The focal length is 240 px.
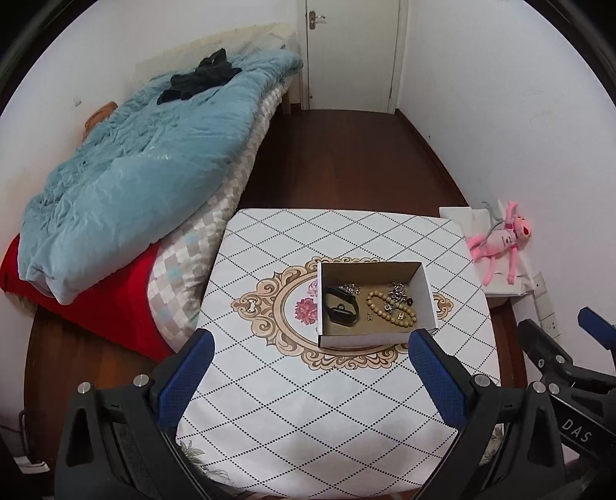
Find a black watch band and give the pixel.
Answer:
(342, 308)

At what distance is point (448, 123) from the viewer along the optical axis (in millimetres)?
1107

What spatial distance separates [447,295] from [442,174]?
1259 mm

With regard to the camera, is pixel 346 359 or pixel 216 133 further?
pixel 216 133

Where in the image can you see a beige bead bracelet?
(393, 312)

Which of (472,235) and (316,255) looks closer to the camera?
(316,255)

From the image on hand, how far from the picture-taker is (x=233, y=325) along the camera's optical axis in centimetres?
38.2

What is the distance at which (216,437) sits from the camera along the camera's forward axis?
273 millimetres

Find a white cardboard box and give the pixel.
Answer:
(362, 339)

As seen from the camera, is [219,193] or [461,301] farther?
[219,193]

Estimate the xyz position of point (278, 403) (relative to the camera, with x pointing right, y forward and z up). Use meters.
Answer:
(-0.047, 0.311, -0.215)

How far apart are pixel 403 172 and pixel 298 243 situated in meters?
1.204

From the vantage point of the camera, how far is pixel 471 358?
1.082 ft

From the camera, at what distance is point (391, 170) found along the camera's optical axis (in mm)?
1356

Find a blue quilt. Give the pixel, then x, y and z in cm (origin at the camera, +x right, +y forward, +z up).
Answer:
[135, 181], at (-35.9, 36.9, 16.5)

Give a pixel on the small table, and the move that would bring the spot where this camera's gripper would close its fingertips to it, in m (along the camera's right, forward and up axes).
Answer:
(293, 415), offset (-0.024, 0.169, -0.197)

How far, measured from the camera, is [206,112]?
22.34 inches

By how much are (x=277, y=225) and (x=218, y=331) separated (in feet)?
0.835

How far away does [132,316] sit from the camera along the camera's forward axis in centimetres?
38.0

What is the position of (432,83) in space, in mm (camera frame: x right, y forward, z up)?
(863, 1142, 1254)

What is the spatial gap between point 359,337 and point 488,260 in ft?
2.590

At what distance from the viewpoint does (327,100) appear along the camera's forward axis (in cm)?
184.7
